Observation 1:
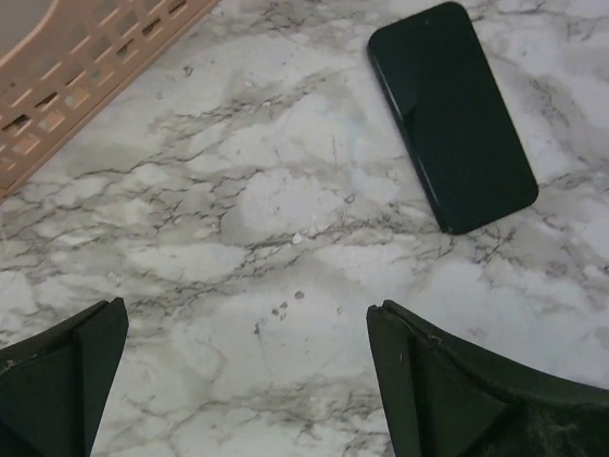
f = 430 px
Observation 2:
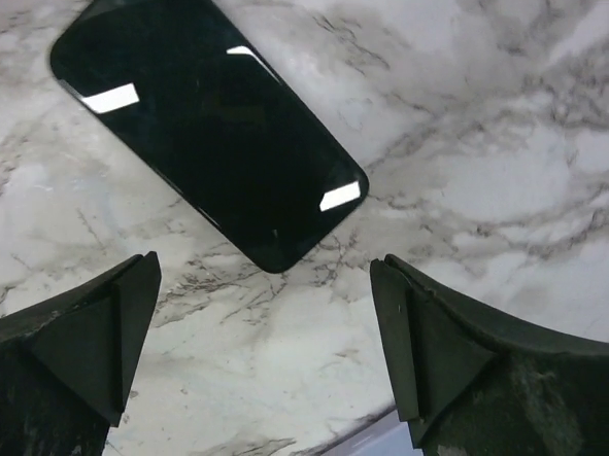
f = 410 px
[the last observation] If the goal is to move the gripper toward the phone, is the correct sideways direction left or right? Left.
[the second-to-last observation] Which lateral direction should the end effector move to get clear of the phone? Left.
